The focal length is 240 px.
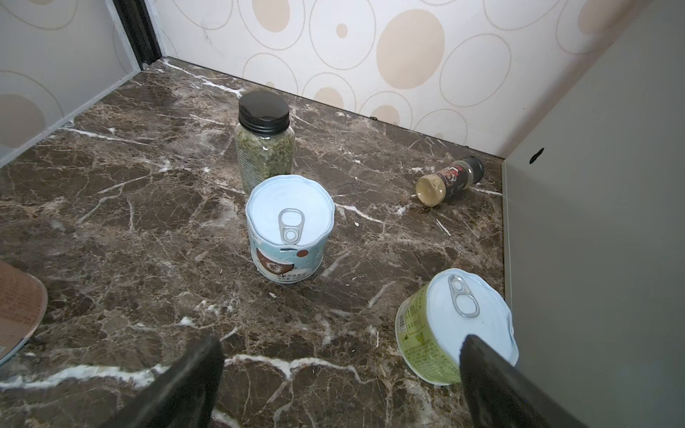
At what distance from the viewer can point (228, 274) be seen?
22.4 centimetres

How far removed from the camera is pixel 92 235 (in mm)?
218

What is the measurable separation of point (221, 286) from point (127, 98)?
0.982 feet

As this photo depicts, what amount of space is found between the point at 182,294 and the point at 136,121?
0.781ft

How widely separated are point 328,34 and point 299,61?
0.066 metres

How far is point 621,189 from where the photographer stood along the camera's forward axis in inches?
7.85

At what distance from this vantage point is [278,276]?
8.66 inches

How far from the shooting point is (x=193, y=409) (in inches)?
3.12

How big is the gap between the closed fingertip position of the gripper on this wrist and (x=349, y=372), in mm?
129

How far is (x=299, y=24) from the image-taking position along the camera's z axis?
37.7 cm

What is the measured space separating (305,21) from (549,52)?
37.2 cm

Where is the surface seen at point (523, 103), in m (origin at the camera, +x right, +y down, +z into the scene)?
(0.317, -0.178, 0.412)

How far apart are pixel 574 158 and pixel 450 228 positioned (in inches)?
5.76

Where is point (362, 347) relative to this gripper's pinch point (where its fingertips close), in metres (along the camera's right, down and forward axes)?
(0.021, 0.060, 0.119)

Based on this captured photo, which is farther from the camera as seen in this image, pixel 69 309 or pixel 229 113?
pixel 229 113

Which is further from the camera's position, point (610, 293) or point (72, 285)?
point (72, 285)

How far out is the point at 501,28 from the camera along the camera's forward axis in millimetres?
346

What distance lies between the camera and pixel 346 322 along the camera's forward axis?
0.222 m

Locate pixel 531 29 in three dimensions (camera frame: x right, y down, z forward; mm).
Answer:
(275, -247, 342)

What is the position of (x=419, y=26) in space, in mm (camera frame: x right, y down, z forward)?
(120, -262, 359)

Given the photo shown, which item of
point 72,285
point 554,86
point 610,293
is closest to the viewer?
point 610,293

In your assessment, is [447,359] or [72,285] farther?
[72,285]

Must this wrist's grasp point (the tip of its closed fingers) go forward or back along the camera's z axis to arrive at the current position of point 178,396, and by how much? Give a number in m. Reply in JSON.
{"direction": "back", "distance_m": 0.023}

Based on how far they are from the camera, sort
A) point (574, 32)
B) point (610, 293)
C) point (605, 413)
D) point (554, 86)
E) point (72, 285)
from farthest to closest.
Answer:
point (554, 86), point (574, 32), point (72, 285), point (610, 293), point (605, 413)

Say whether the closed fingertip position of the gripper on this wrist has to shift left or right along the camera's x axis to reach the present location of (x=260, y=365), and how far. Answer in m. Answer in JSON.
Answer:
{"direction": "left", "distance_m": 0.061}

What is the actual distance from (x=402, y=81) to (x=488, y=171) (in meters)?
0.206

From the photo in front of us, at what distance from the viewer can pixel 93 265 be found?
20.5 centimetres
